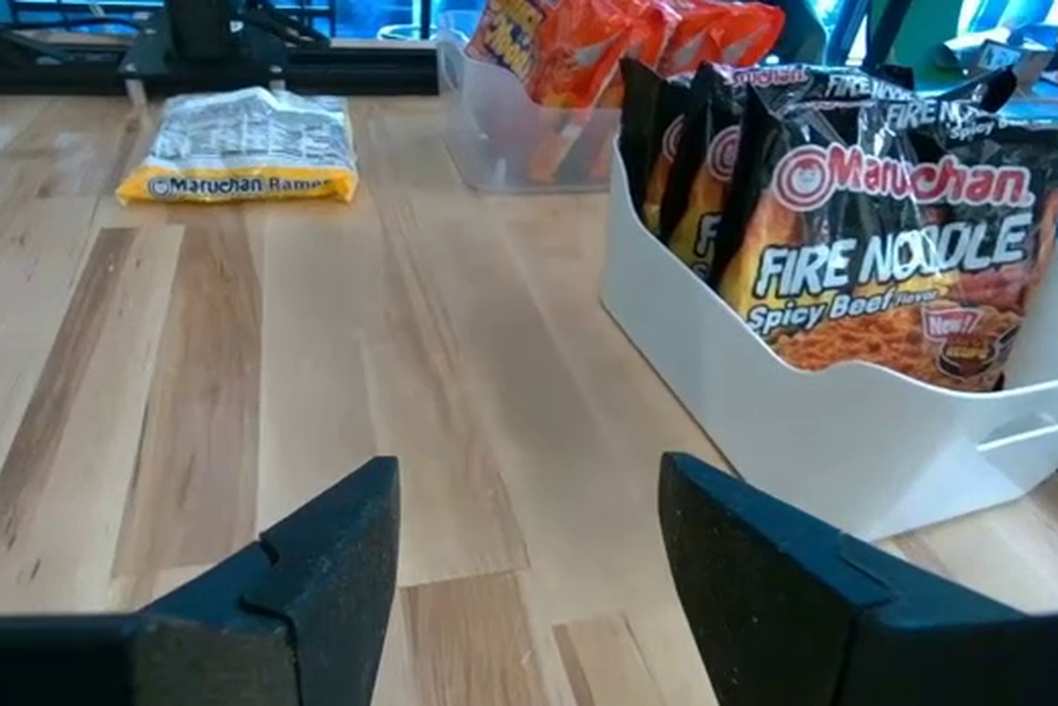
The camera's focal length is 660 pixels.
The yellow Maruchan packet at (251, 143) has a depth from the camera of 396 millimetres.
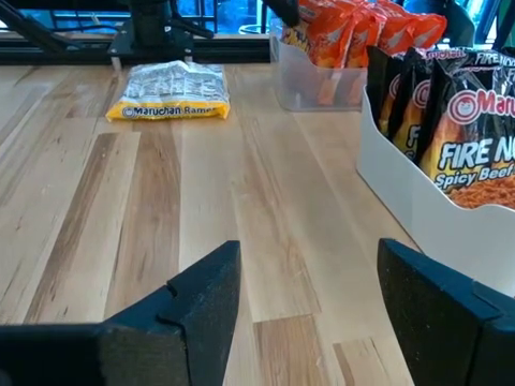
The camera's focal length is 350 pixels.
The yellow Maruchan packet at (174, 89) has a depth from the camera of 406 millimetres.
